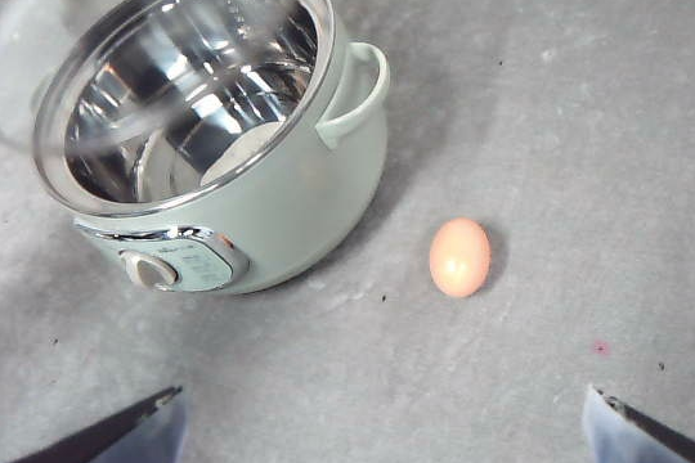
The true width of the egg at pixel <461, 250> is 4.1 cm.
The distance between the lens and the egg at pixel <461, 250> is 39.2 cm.
